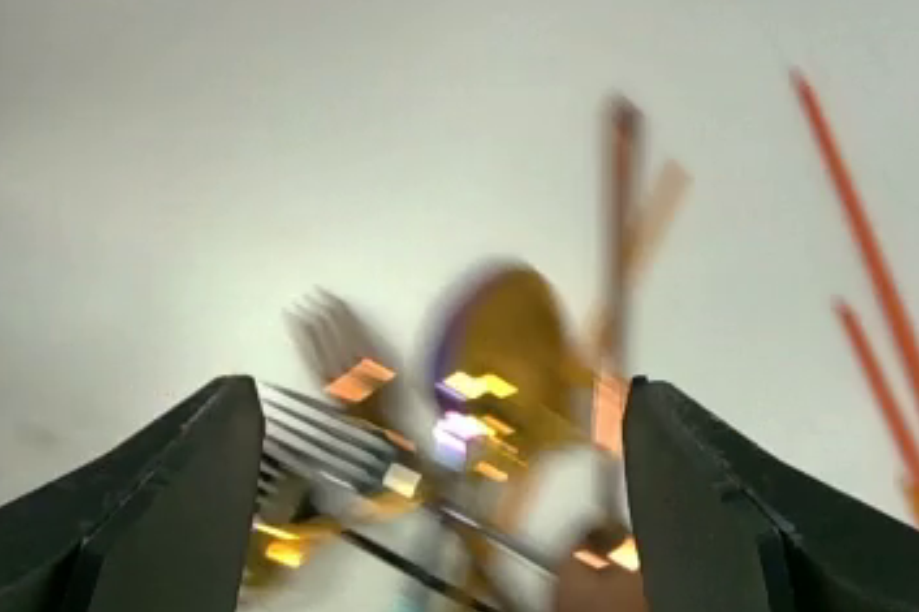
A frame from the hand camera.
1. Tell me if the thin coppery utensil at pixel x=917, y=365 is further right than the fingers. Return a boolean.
True
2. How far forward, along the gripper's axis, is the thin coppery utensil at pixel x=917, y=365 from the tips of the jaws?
12.1 centimeters
